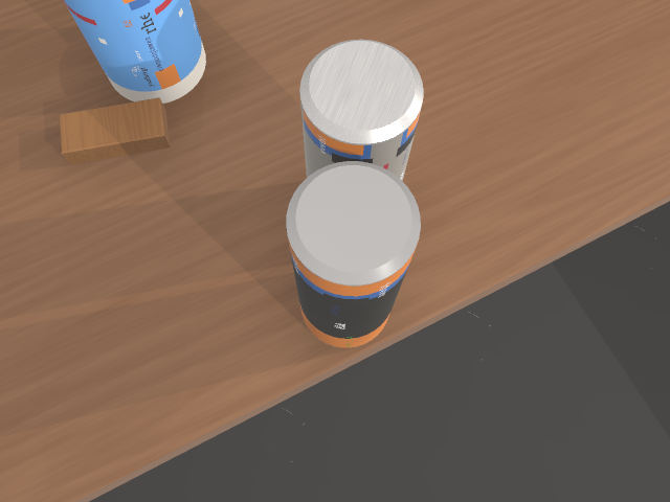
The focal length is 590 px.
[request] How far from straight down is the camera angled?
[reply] 20 degrees
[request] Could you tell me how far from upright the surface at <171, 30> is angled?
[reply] 0 degrees
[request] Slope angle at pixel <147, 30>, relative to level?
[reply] 90 degrees
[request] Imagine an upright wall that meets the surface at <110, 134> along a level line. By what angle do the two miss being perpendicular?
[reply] 0 degrees
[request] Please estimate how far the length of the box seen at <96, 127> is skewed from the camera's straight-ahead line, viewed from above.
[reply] 77 degrees
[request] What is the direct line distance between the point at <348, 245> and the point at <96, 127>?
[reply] 23.1 centimetres
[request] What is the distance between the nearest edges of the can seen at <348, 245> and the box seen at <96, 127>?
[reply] 13.0 centimetres
